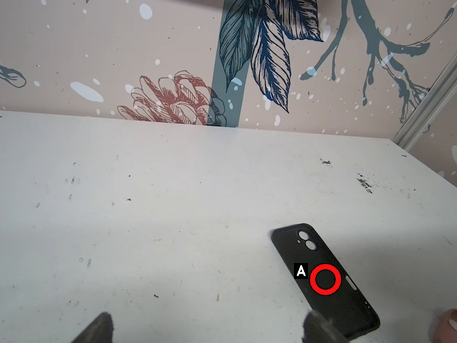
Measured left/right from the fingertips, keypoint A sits 6.5 inches to the right.
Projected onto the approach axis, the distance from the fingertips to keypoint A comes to 6.3 inches.
